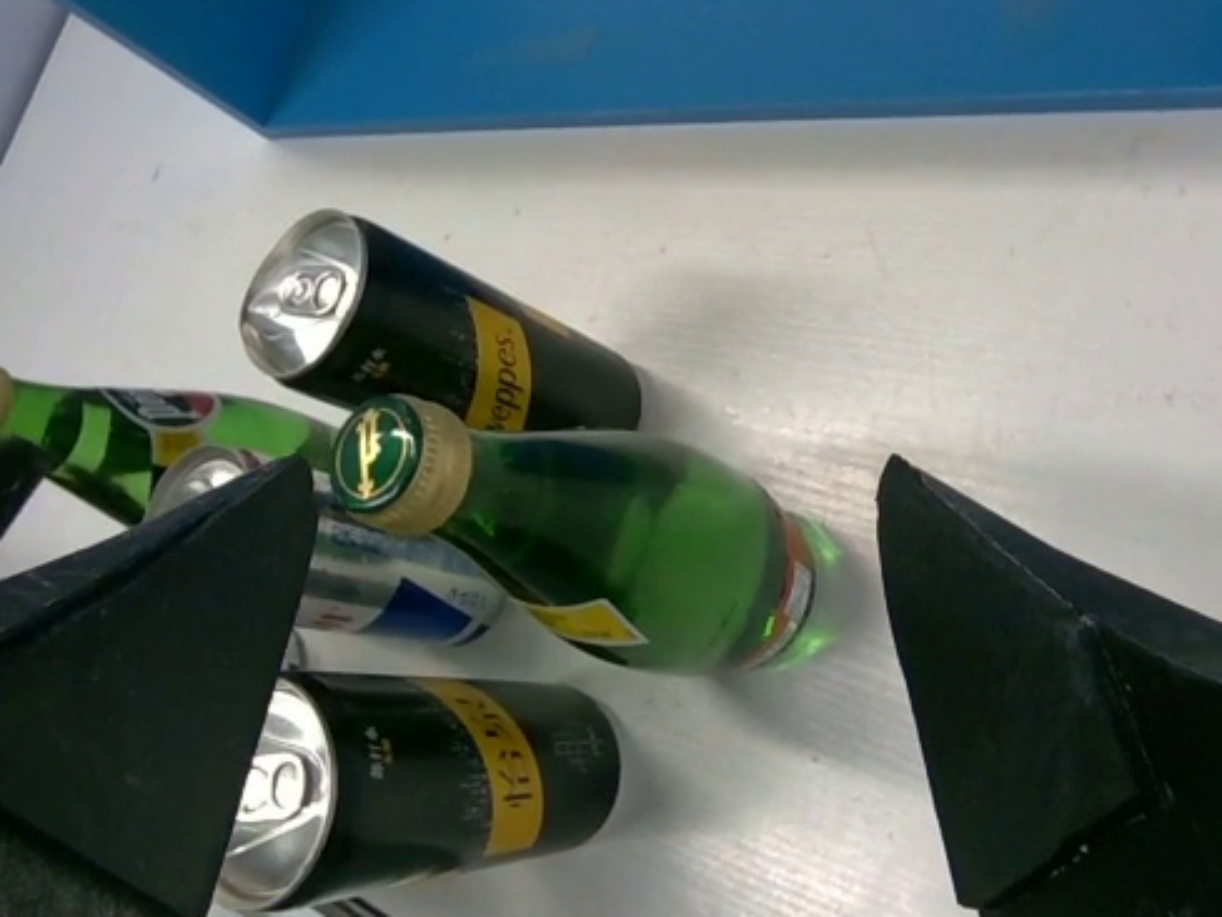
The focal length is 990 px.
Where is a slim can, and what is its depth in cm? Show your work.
Position in the image: (386, 780)
Edge pixels: (419, 680), (419, 878)
Size in the image = 878 - 680 = 198 px
Real size ~ 5.0 cm
Distance from the camera = focal length * real size / size in the image = 990 * 5.0 / 198 = 25.0 cm
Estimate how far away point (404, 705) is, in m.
0.26
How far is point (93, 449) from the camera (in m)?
0.33
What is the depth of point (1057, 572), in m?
0.10
